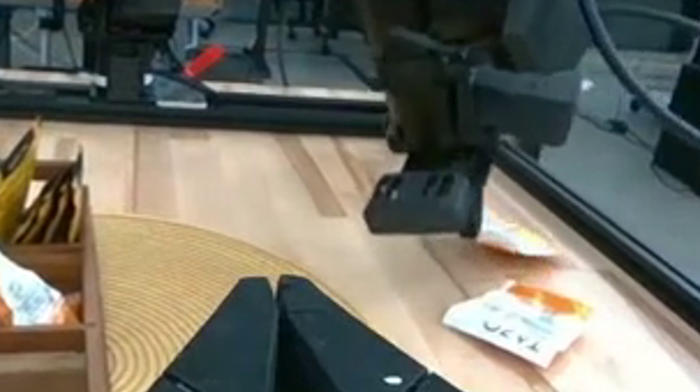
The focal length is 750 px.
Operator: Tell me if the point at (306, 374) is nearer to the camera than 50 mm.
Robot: No.
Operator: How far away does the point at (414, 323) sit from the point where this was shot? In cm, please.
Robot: Around 45.7 cm.
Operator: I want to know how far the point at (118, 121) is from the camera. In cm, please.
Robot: Around 72.2 cm.
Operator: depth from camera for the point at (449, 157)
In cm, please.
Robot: Around 46.9 cm.
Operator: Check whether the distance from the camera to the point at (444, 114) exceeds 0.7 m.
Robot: No.
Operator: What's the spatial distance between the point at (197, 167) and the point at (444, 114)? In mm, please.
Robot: Around 260 mm.
